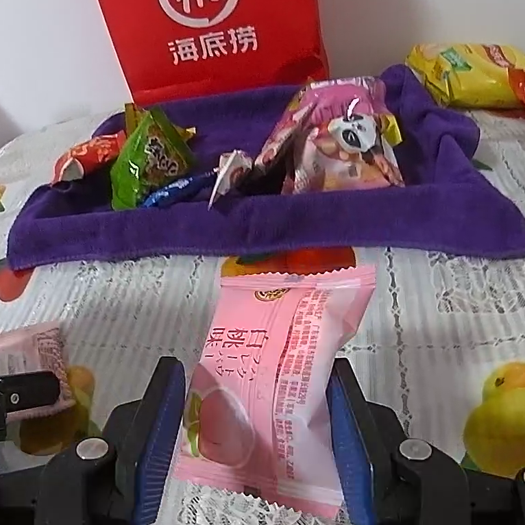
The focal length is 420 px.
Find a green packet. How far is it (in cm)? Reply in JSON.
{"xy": [155, 155], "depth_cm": 32.4}
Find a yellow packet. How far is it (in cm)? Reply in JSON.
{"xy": [464, 75], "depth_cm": 36.4}
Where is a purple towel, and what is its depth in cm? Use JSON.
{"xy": [445, 208], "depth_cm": 23.5}
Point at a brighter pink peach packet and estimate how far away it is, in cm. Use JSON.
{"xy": [254, 434], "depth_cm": 11.0}
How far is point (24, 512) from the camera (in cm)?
6.3
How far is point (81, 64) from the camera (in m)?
0.532
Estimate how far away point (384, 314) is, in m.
0.223
